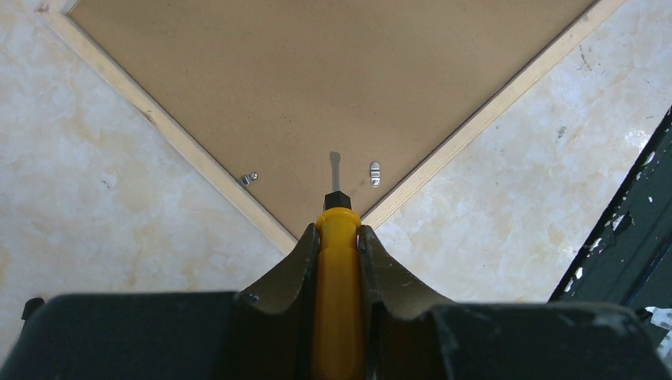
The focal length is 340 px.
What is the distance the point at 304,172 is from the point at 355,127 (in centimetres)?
6.2

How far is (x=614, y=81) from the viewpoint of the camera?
0.31 meters

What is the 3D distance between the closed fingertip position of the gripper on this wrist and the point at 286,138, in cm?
18.2

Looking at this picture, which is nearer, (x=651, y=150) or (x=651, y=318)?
(x=651, y=150)

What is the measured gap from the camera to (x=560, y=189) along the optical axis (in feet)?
1.07

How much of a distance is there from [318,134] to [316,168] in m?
0.03

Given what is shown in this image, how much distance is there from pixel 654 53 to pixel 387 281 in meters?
0.37

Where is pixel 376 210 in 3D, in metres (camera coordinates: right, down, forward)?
(0.033, 0.020, 0.326)

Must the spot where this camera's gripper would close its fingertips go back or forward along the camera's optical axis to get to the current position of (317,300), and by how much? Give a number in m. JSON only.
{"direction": "back", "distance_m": 0.056}

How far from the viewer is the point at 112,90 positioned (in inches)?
12.31

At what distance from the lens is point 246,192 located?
32.7 cm

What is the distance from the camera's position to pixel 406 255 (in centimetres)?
33.8

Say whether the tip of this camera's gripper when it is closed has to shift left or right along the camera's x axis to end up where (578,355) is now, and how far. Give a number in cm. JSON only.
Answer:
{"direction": "right", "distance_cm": 2.2}

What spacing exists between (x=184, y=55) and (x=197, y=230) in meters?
0.16

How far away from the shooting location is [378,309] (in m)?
0.07

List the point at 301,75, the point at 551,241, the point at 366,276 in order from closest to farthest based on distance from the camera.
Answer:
the point at 366,276
the point at 301,75
the point at 551,241

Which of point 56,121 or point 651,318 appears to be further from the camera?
point 651,318

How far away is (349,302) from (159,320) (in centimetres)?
7.3

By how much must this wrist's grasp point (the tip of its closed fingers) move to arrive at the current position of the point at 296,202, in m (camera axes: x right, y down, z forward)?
(-0.042, -0.008, 0.173)

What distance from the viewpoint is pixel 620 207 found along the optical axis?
0.33 m

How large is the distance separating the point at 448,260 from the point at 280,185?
0.18m

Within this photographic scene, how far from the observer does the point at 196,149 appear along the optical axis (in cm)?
32.0

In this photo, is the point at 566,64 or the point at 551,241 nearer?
the point at 566,64

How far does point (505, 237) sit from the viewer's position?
0.33 meters

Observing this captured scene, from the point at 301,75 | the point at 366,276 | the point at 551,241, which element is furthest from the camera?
the point at 551,241

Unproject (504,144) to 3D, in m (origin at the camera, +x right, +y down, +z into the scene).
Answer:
(0.152, -0.043, 0.318)

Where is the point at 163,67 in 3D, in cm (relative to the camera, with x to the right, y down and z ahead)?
(-15.9, -10.9, 30.3)
